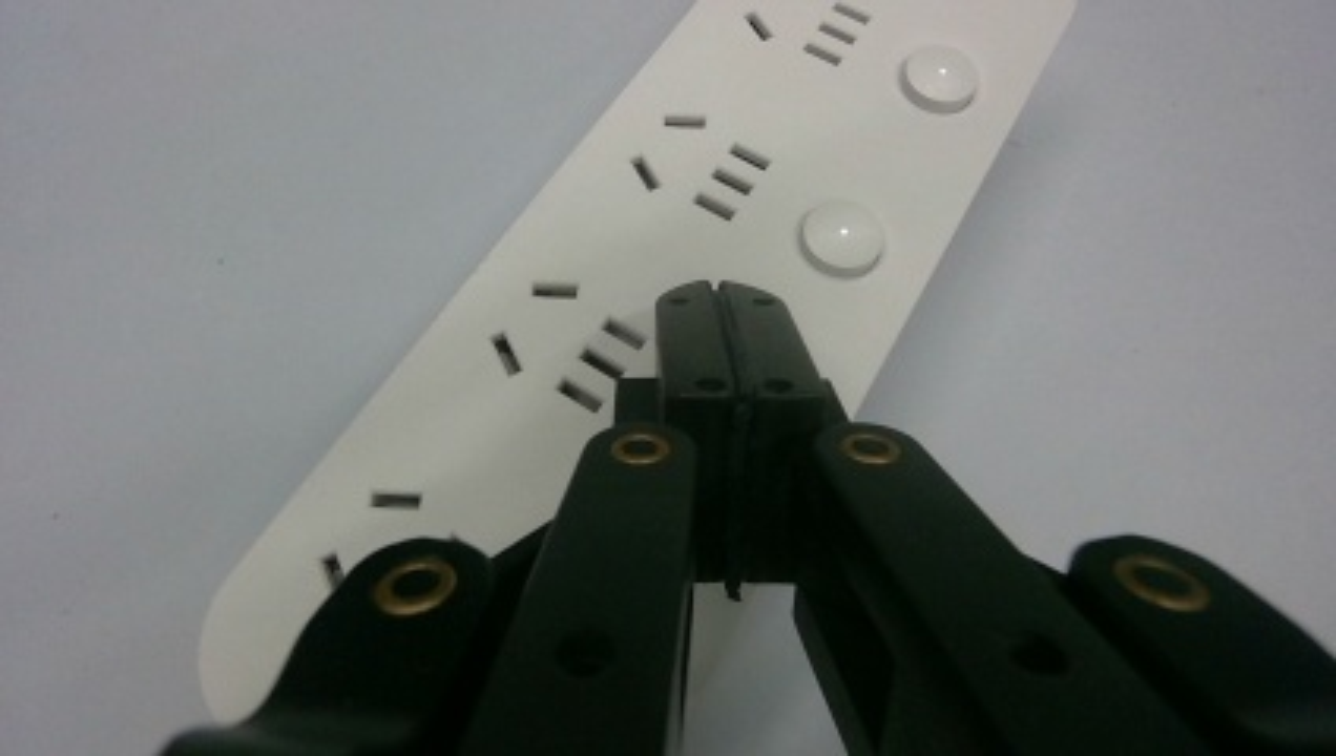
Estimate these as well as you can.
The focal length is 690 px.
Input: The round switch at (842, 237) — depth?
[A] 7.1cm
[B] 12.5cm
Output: [B]
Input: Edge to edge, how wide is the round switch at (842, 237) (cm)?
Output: 1.5cm.
